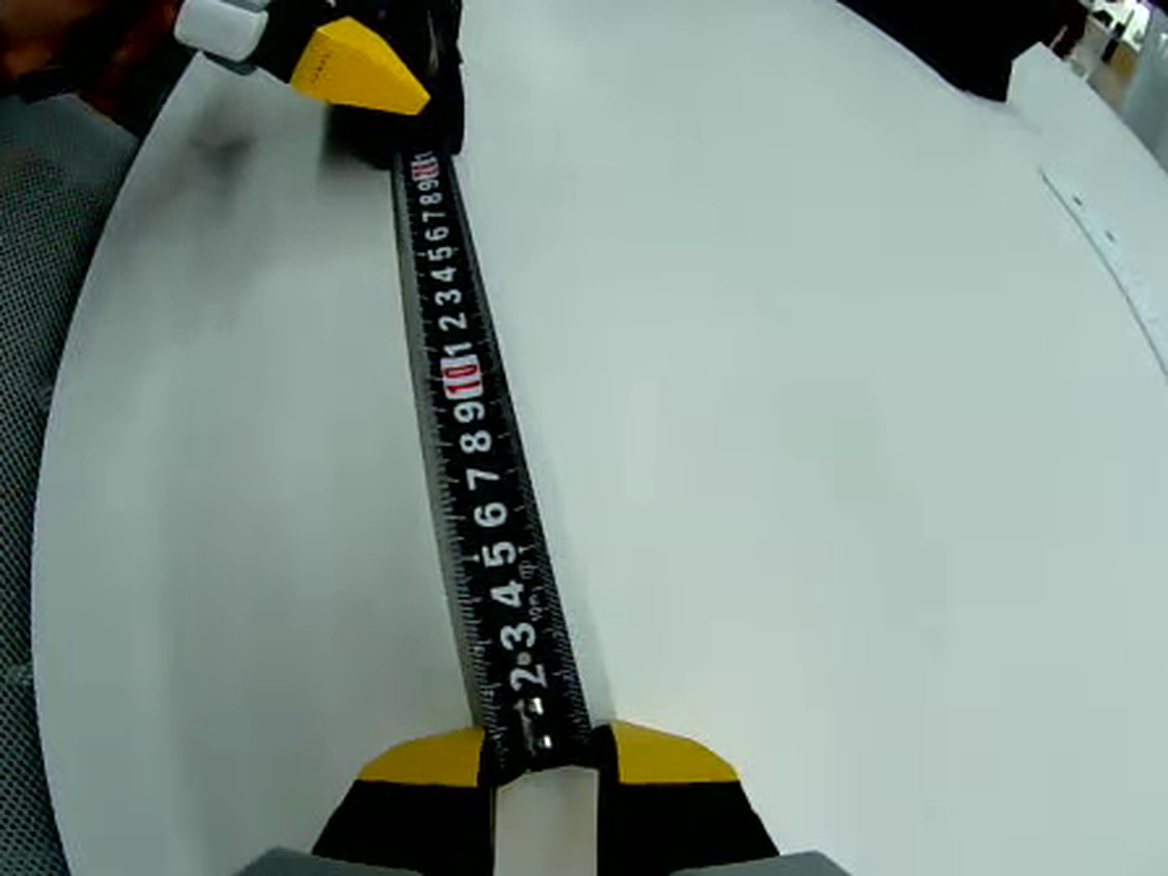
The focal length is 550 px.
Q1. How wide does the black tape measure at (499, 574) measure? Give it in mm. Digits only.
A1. 23

